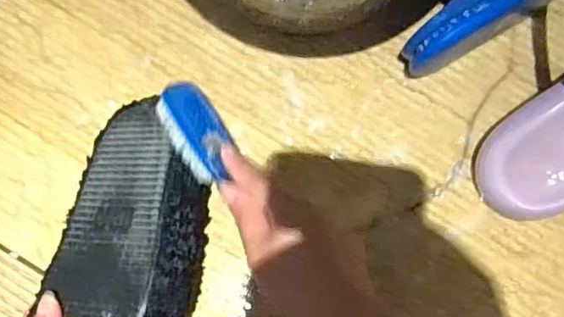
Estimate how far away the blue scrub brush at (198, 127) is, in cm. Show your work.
Edge pixels: (171, 83), (221, 182)
True span parallel to the image plane: about 8.5 cm
Apparent span = sqrt((221 - 171)^2 + (182 - 83)^2) = 111 px
Focal length: about 560 px
Distance = focal length * true span / apparent span = 560 * 8.5 / 111 = 42.9 cm
